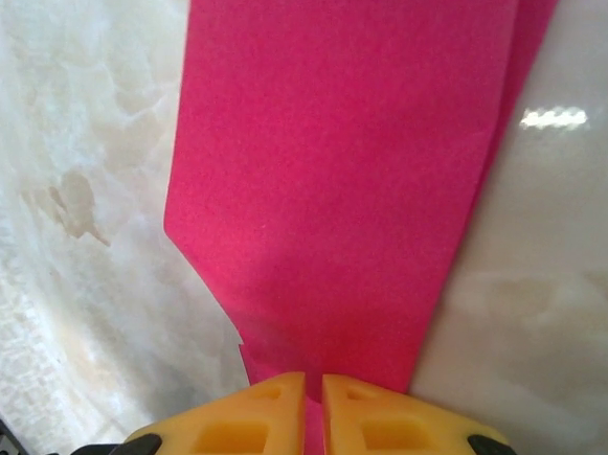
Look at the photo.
Input: Distance of point [475, 422] relative to point [396, 213] (mm)?
Output: 37 mm
Input: Where along the depth axis is point [2, 290], counting from the camera (mm)?
Output: 271 mm
Input: For this image, is point [396, 213] less than 40 mm away from the camera? True or false?
Output: False
Input: Which of the two, point [475, 422] or point [117, 115], is further from the camera?
Output: Point [117, 115]
Input: I want to know how far point [2, 290] is from point [117, 115]. [mm]
Output: 222 mm
Input: Determine the distance from point [262, 52] to point [15, 166]. [mm]
Output: 162 mm
Input: Could you estimate how far point [15, 166] is from the camera (mm)?
Output: 186 mm
Input: What's the depth of point [344, 283] in this frame (mm)?
Output: 81 mm
